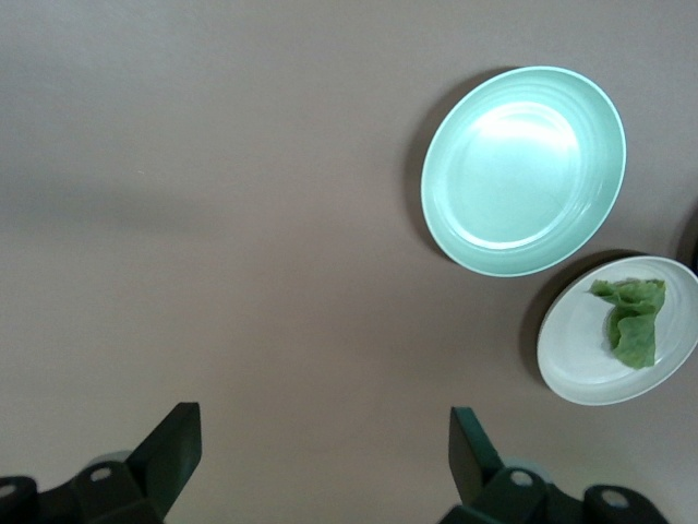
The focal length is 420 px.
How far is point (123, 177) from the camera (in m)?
0.389
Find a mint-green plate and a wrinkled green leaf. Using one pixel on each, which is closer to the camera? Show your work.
Mint-green plate: pixel (525, 164), depth ≈ 41.3 cm
Wrinkled green leaf: pixel (638, 299), depth ≈ 46.9 cm
Comparison: 41.3 < 46.9
Answer: mint-green plate
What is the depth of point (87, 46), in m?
0.346
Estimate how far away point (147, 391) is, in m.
0.483
